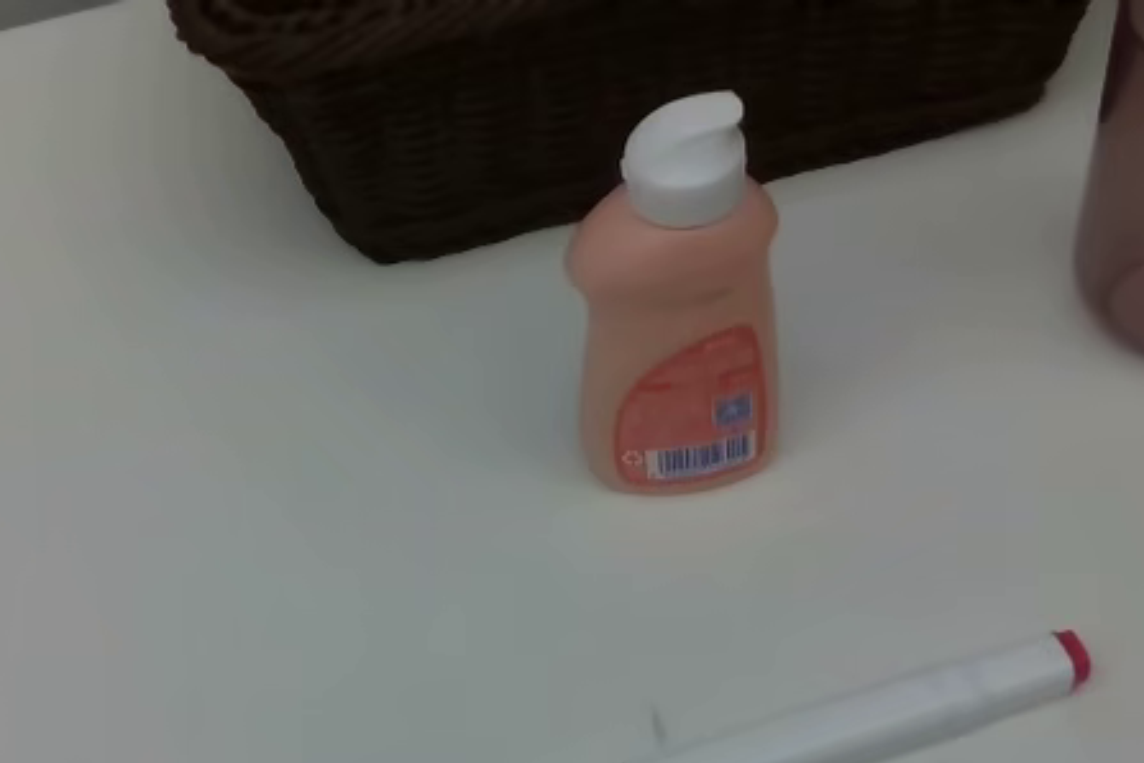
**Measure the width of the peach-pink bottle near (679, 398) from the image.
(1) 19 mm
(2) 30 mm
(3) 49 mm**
3

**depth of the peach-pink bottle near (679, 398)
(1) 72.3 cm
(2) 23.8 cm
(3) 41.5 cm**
3

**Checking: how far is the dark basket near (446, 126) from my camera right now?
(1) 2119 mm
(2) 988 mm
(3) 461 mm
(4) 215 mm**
3

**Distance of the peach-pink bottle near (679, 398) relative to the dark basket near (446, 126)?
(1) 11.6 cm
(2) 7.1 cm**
1

